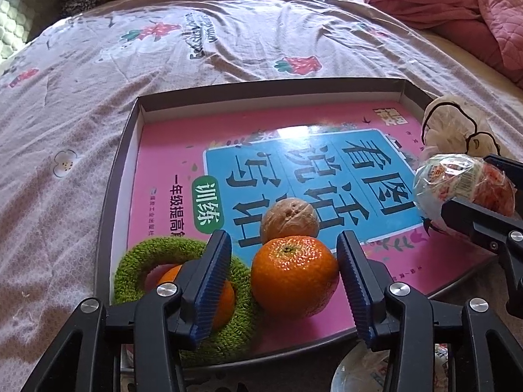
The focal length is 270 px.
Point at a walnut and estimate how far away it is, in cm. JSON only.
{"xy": [290, 220], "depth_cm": 14.3}
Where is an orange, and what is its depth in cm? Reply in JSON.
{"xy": [294, 277], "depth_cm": 10.1}
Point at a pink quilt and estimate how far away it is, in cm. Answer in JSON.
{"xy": [490, 27], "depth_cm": 51.9}
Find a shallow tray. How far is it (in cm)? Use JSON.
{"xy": [123, 173], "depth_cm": 17.1}
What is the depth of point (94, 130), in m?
0.22
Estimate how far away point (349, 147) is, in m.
0.24
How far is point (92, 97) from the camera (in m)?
0.26
